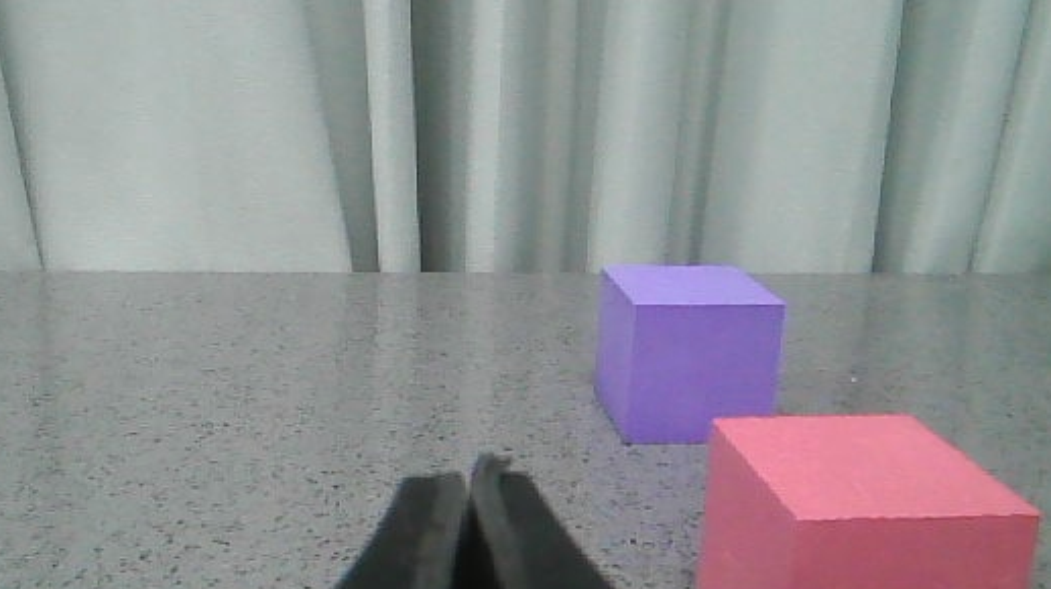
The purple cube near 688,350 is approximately 3.2 inches in width.
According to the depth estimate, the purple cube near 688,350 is 15.6 inches from the camera.
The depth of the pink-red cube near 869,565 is 9.3 inches.
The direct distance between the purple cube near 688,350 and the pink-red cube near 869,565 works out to 6.6 inches.
